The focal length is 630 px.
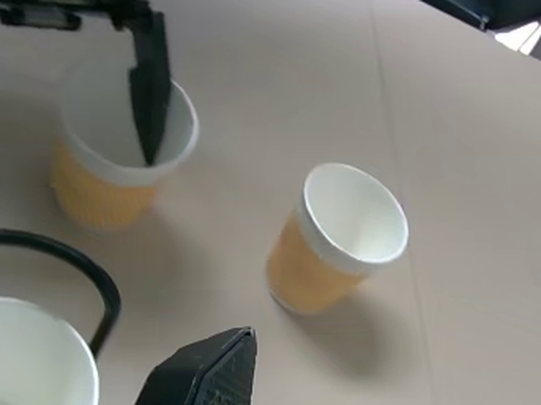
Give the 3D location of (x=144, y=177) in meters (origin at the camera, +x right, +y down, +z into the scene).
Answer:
(-0.064, -0.012, 0.337)

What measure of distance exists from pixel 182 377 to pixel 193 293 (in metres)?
0.31

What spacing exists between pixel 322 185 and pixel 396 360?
0.14 meters

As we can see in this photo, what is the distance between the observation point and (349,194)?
1.295 ft

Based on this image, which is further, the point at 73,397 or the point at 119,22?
the point at 119,22

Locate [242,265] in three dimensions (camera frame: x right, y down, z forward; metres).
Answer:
(-0.018, 0.043, 0.417)

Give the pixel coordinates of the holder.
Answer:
(16, 238)

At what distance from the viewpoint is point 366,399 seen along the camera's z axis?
394mm

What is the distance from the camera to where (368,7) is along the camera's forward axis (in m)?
0.70

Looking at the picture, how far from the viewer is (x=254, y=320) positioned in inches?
15.57

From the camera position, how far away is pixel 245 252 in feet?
1.39

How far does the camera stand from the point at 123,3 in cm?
31.4

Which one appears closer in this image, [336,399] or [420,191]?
[336,399]

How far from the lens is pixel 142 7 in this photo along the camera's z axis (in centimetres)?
31.7

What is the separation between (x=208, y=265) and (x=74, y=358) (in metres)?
0.17

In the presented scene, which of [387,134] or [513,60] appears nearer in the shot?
[387,134]

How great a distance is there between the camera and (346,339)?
0.42 m

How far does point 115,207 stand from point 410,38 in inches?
18.14
